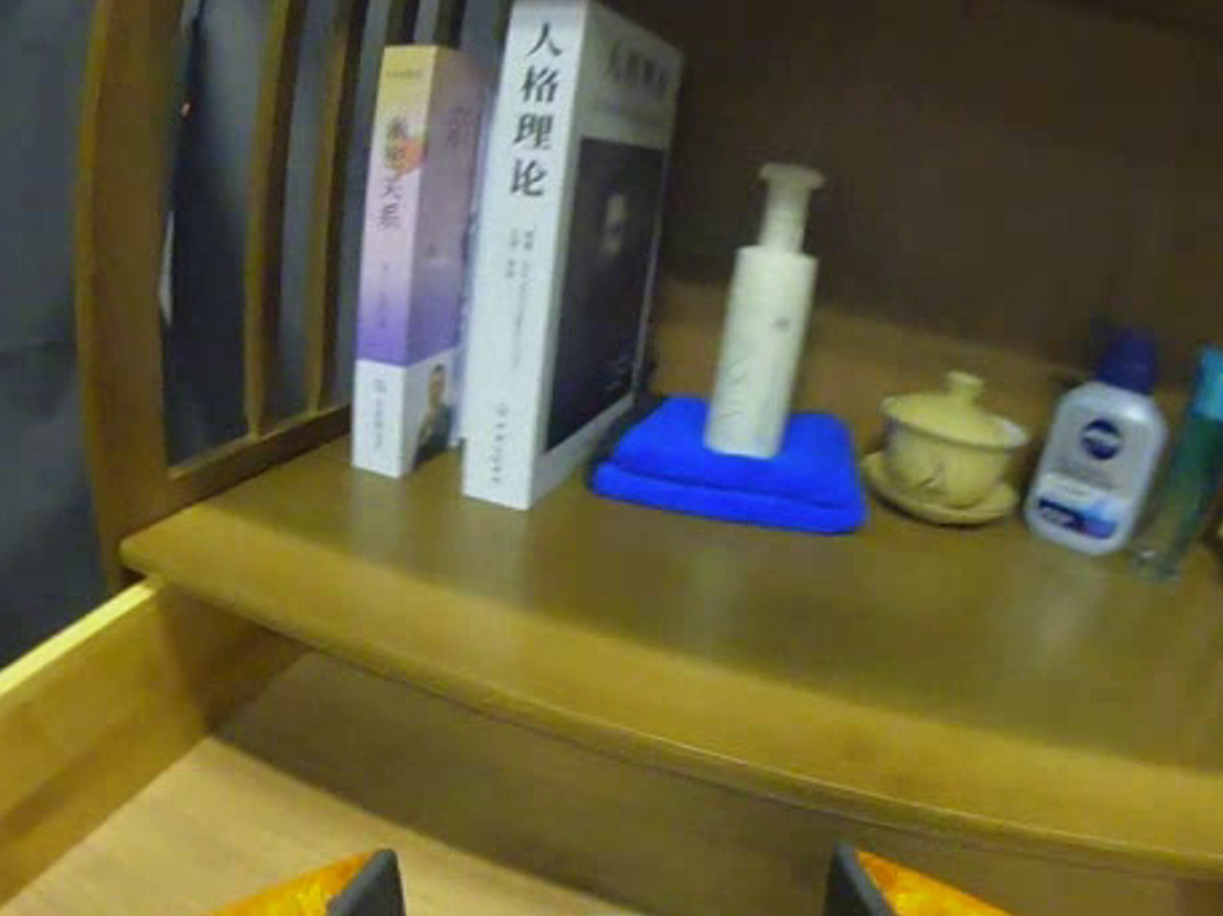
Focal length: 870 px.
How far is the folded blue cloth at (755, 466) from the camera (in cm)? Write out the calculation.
Actual span ≈ 12.3 cm
Opposite edges: (613, 448), (857, 479)
Span in the image = √((857 − 613)² + (479 − 448)²) = 246 px
Depth = focal length × actual span / span in the image = 870 × 12.3 / 246 = 43.5 cm
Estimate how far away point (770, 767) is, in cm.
25.4
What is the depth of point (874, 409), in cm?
53.3
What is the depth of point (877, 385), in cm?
52.6
